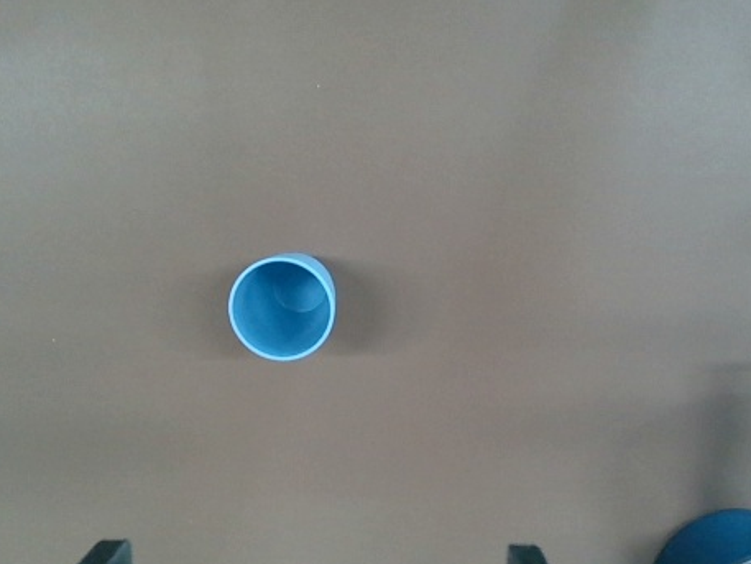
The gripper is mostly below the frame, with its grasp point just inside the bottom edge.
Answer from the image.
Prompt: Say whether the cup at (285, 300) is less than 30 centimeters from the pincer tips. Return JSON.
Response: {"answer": false}

